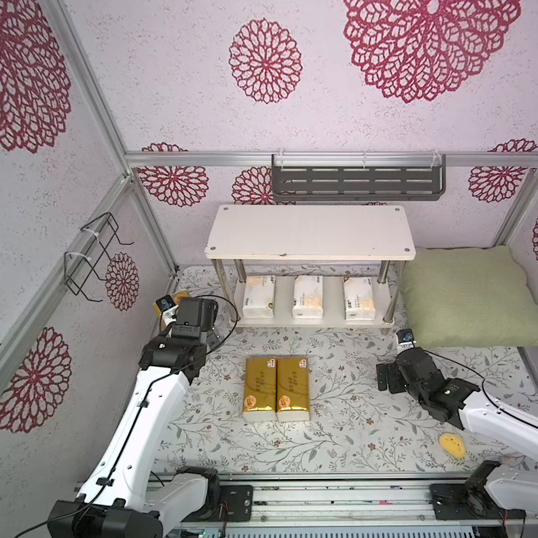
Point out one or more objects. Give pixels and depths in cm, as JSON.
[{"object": "white two-tier shelf", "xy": [290, 266], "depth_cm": 124.9}, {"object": "green cushion", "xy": [456, 297], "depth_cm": 98.2}, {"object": "yellow sponge", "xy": [454, 444], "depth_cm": 82.0}]
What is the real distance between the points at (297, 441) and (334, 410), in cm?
12.5
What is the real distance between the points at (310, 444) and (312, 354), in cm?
25.7
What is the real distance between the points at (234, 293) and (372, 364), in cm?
49.4
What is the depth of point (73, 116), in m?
0.766
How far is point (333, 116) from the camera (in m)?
0.882
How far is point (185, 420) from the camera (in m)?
0.883
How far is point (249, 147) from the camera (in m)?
0.945
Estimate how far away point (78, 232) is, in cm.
79.0
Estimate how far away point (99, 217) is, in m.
0.832
